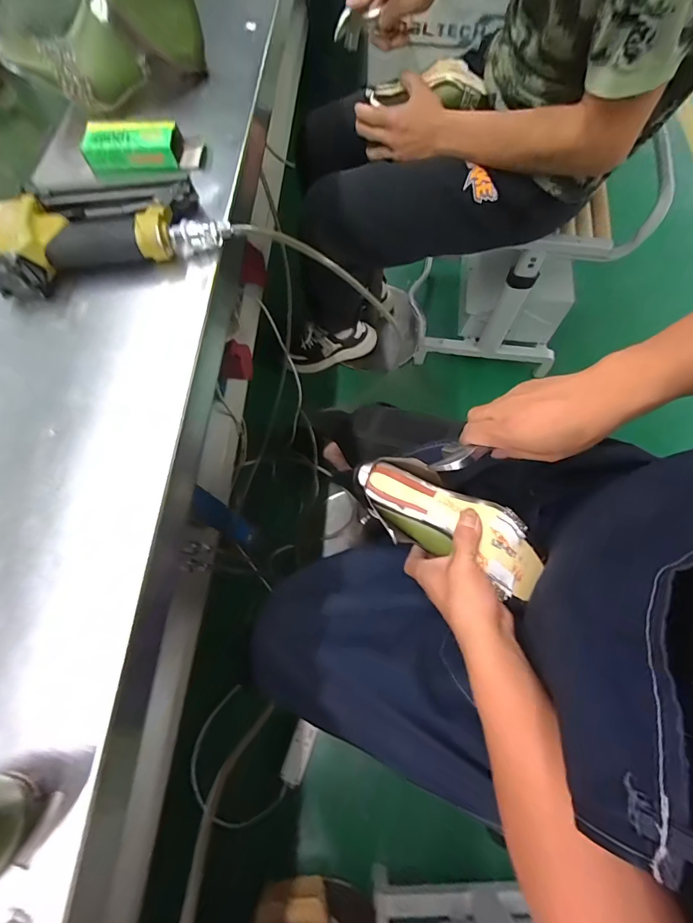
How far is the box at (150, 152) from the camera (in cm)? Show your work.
Endpoints: (79, 148), (207, 149)
True size ≈ 15.2 cm
Apparent size = √((207 - 79)² + (149 - 148)²) = 128 px
Focal length ≈ 390 px
Distance from the camera = focal length · true size / apparent size = 390 · 15.2 / 128 = 46.3 cm
